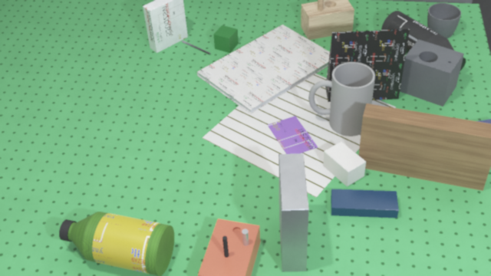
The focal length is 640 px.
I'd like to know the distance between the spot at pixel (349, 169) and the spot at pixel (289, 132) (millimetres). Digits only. 153
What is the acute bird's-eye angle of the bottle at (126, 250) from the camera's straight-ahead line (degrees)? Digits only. 72
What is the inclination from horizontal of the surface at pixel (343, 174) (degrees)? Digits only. 90
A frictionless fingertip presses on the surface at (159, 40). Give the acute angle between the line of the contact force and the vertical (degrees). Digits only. 90
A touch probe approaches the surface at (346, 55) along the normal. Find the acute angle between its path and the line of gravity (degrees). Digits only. 90
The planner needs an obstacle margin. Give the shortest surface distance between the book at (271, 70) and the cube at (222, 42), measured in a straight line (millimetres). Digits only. 12
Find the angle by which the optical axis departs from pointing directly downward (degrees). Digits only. 46
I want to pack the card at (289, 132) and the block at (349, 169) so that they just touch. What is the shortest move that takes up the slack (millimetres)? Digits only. 38
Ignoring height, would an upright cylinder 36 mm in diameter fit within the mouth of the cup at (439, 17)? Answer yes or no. yes
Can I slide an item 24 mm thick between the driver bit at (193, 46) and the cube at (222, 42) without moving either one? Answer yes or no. no
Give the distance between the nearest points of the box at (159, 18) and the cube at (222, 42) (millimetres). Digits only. 70
